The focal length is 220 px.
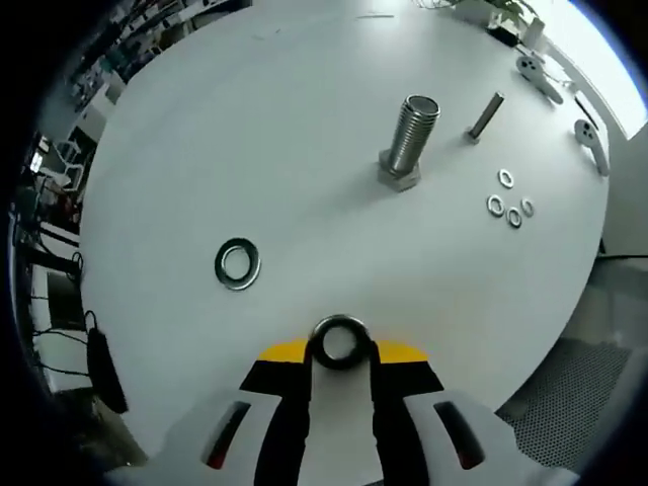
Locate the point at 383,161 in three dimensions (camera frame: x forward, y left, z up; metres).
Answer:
(0.136, -0.031, 0.059)

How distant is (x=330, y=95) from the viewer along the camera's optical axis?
0.17m

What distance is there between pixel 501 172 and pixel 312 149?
0.570ft

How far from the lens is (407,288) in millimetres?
132

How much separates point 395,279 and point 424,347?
0.168ft

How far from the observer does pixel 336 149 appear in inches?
6.12

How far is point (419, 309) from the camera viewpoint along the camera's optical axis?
5.08 inches

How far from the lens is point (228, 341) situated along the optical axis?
12.7cm

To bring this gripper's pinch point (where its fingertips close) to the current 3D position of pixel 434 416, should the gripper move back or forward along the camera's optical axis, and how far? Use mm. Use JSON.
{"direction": "back", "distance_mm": 80}

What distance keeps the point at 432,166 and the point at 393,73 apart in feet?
0.45

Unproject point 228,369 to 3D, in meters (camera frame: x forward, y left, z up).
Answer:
(0.123, 0.079, -0.088)

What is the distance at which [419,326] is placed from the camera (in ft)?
0.42

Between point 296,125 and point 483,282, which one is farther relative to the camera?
point 296,125

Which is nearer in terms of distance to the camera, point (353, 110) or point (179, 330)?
point (179, 330)

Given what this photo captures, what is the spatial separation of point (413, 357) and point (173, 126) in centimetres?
32.7

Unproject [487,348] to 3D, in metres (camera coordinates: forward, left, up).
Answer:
(0.119, -0.113, -0.076)

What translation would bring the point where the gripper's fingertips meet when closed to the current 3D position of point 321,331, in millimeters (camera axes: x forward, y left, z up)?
(-1, 7, -1)

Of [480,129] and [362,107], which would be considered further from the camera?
[362,107]

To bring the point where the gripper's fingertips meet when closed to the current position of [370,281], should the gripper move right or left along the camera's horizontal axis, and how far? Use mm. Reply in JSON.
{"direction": "right", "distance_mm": 23}

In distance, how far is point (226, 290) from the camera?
13.6 centimetres

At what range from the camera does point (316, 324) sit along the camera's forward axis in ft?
0.42

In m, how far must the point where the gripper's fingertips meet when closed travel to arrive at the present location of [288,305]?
0.03

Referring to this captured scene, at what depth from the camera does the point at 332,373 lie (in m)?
0.12

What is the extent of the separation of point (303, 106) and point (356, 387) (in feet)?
0.76

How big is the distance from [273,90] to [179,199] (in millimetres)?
147
